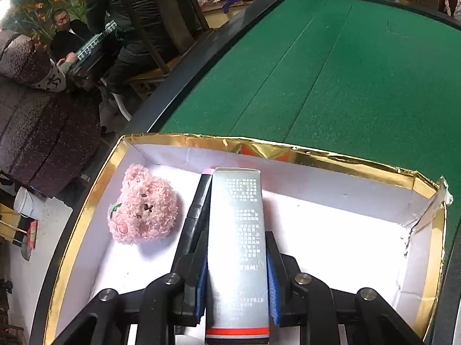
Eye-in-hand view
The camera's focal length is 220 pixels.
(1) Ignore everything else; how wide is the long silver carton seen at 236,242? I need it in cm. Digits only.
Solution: 2.7
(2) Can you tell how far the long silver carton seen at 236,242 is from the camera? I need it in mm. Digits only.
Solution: 99
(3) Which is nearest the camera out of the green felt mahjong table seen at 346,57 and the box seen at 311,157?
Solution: box
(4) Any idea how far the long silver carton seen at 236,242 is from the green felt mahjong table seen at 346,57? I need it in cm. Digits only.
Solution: 20.7
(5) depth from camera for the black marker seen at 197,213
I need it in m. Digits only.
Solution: 0.127
